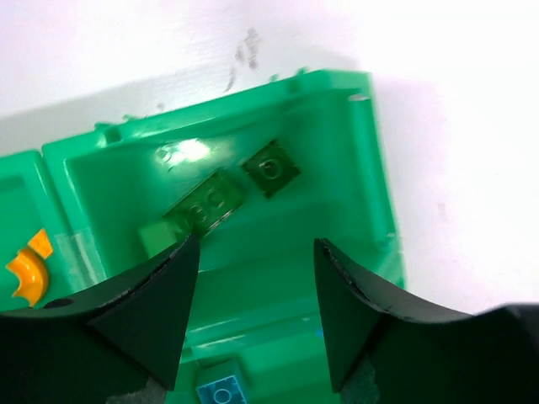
To reach the light blue brick at (221, 389), the hand has to go left.
The approach depth from the fingertips to the dark green lego at (271, 168) is about 8 centimeters.
The depth of the light blue brick at (221, 389) is 25 centimeters.
